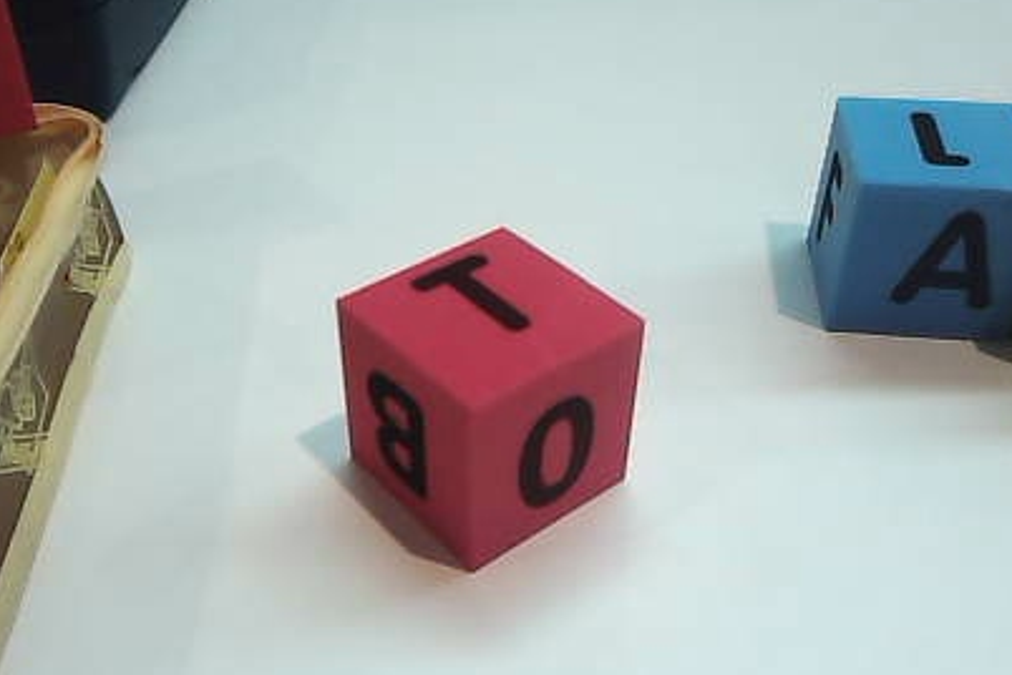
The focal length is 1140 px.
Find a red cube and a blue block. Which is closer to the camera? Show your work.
Red cube: pixel (489, 358), depth ≈ 24.7 cm
Blue block: pixel (930, 220), depth ≈ 30.4 cm
Depths: 24.7 < 30.4
Answer: red cube
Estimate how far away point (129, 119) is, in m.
0.446
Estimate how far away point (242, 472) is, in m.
0.292
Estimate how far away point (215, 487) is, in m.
0.288
